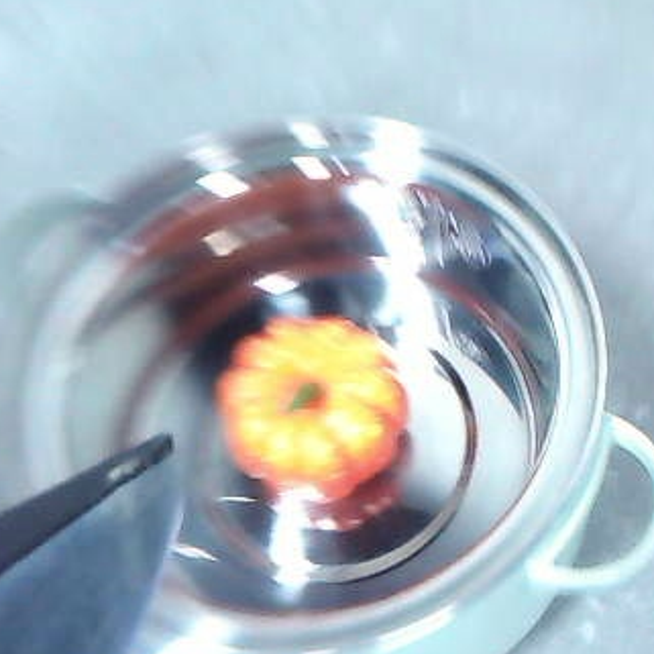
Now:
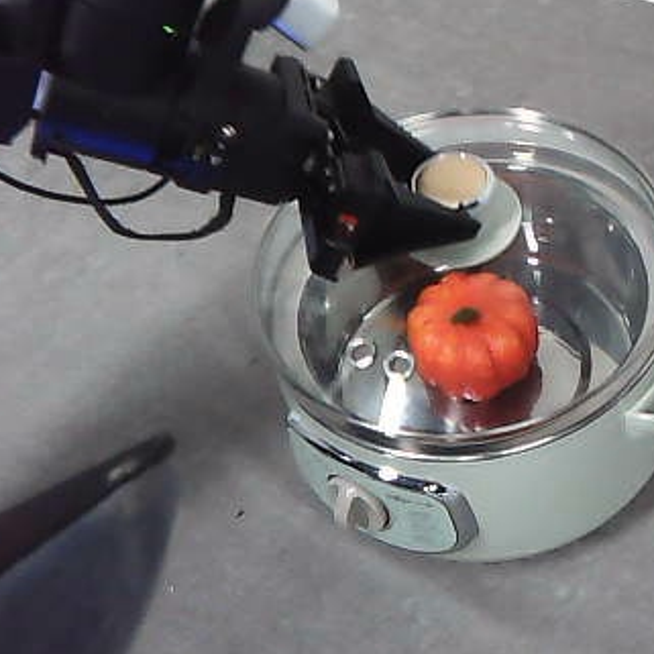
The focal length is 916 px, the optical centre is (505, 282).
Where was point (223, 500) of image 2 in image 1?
out of view
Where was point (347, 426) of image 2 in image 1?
hidden
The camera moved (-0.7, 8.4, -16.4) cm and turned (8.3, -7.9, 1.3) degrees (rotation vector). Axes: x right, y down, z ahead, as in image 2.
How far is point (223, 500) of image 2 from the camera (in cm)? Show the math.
In image 1: out of view, so can't triangulate
Depth ≈ 59.9 cm
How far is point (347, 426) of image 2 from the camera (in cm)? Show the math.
In image 1: hidden, so can't triangulate
Depth ≈ 46.8 cm
